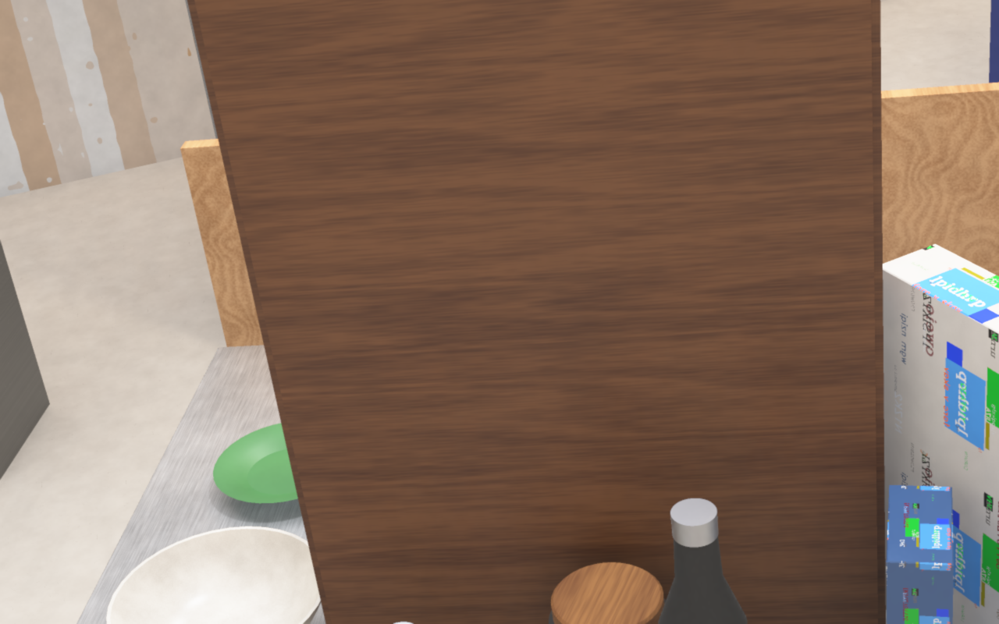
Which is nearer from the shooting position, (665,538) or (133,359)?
(665,538)

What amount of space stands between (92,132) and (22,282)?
661 millimetres

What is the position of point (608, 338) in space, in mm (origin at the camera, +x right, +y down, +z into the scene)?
(76, 19, 1122)

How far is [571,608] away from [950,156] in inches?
29.23

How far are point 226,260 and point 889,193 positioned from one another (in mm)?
729

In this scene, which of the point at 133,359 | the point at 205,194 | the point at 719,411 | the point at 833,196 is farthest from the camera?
the point at 133,359

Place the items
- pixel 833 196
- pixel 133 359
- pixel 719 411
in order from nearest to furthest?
pixel 833 196
pixel 719 411
pixel 133 359

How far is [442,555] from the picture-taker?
123.0 cm

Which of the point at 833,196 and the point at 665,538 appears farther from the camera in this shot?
the point at 665,538

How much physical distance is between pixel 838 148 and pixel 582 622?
0.379m

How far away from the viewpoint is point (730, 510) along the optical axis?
118.4cm

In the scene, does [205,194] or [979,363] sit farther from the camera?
[205,194]

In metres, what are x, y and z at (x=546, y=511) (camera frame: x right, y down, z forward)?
(0.035, 0.149, 1.200)

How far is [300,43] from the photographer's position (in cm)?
103.7

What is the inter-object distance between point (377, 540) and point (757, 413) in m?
0.308

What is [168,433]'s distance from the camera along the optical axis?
326.6 centimetres

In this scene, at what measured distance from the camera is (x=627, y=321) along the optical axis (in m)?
1.114

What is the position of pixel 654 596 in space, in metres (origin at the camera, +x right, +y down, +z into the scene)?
(0.112, 0.205, 1.158)

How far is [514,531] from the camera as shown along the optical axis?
121.2 cm

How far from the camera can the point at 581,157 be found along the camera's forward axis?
3.467 ft

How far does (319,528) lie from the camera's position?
1229 mm

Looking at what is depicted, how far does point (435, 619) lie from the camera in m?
1.262

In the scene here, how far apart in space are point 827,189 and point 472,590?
0.424 m
